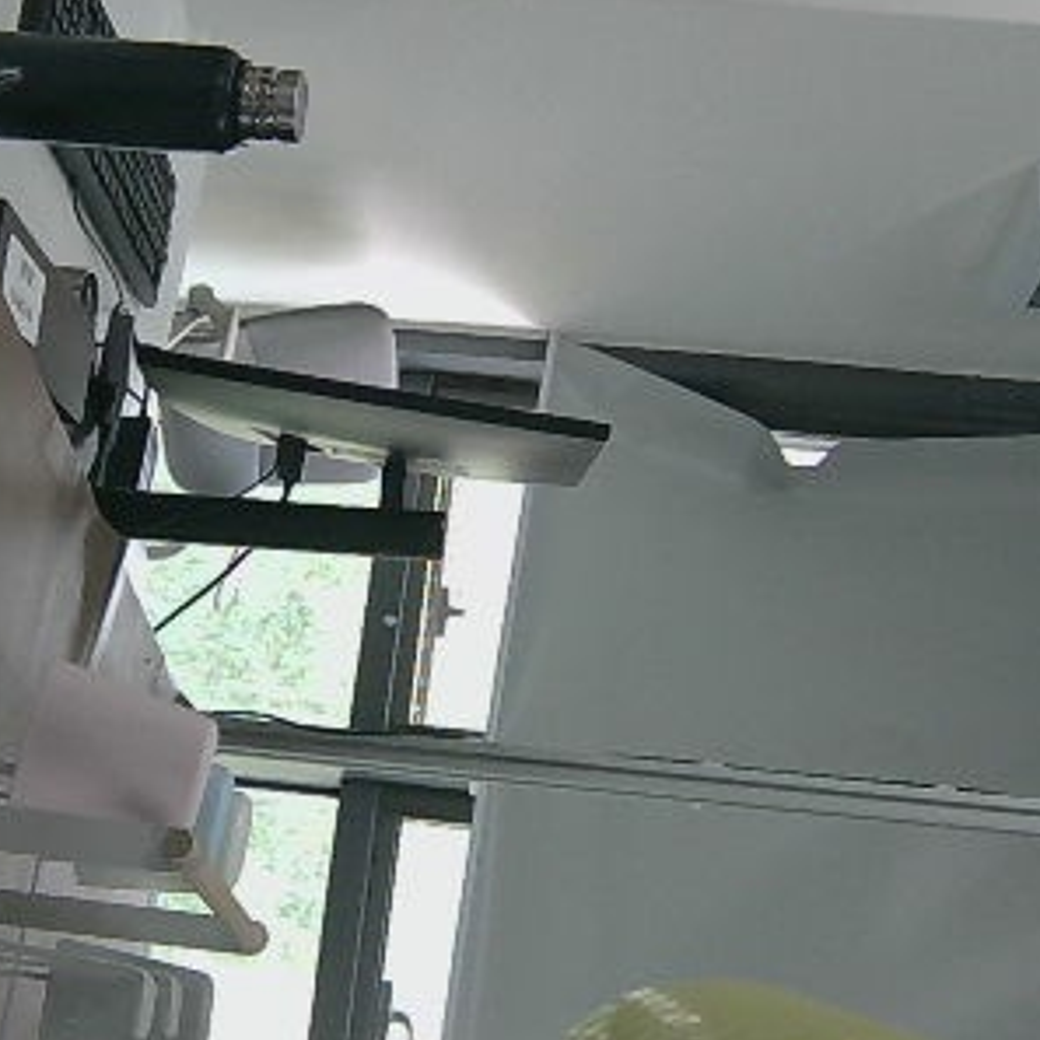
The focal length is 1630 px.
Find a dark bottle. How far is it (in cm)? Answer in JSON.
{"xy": [78, 89], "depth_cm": 106.1}
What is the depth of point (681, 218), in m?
2.77
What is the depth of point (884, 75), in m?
2.40
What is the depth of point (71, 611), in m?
1.10
